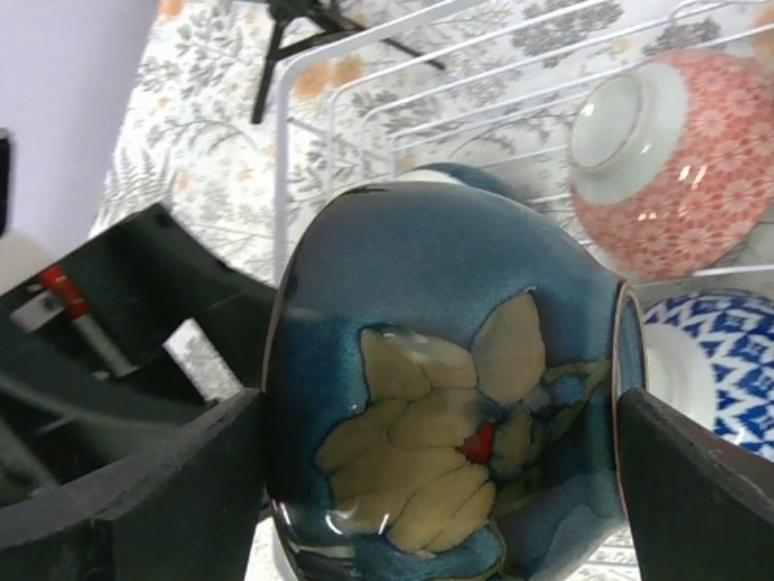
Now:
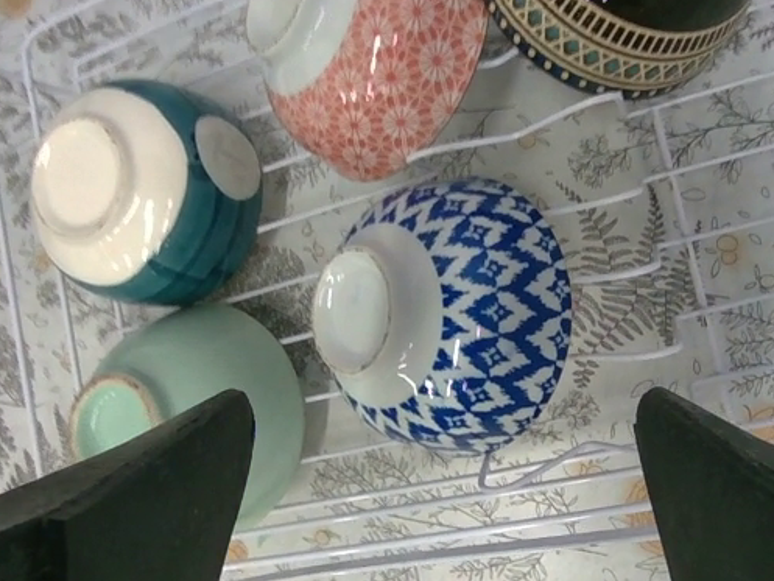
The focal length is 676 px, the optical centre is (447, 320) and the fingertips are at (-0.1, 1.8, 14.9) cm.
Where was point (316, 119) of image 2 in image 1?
[619, 228]
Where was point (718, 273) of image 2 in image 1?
out of view
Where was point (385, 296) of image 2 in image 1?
[666, 391]
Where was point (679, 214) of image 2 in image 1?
out of view
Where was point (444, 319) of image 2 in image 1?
[716, 420]
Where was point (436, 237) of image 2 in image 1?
[718, 347]
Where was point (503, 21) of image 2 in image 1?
out of view
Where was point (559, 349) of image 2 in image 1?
out of view
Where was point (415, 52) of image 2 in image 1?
[720, 188]
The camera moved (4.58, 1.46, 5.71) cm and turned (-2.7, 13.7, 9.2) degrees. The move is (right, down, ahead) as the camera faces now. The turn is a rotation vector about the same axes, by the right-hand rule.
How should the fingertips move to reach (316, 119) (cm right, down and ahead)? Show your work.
Same point in image 1: (619, 228)
Lens distortion: small
Corrected for the turn = (619, 228) rotated by (2.7, -13.7, -9.2) degrees = (436, 185)
Disparity in x = 436 − 316 = 120 px
Pixels from centre = 436 − 447 = -11 px
Depth = (focal length × move right − pixels from centre × move ahead) / disparity = (676 × 4.58 − (-11) × 5.71) / 120 = (3096.08 − (-62.81)) / 120 = 3158.89 / 120 = 26.3 cm
Right of the camera = (x − centre x) × depth / focal length = (316 − 447) × 26.3 / 676 = -5.1 cm
Down from the camera = (y − centre y) × depth / focal length = (119 − 320) × 26.3 / 676 = -7.8 cm
Offset = (right, down, depth) − fingertips = (-5.1, -7.8, 26.3) − (-0.1, 1.8, 14.9) = (-5.0, -9.6, 11.4) cm
Would closing now pinch that exact spot? no
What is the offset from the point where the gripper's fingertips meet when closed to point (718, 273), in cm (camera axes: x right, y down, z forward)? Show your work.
Same point in image 1: out of view, so can't triangulate
Estimated depth ≈ 30.5 cm
Right of the camera = (x − centre x) × depth / focal length = (718 − 447) × 30.5 / 676 = 12.2 cm
Down from the camera = (y − centre y) × depth / focal length = (273 − 320) × 30.5 / 676 = -2.1 cm
Offset = (right, down, depth) − fingertips = (12.2, -2.1, 30.5) − (-0.1, 1.8, 14.9) = (12.3, -3.9, 15.6) cm
Would closing now pinch that exact spot? no
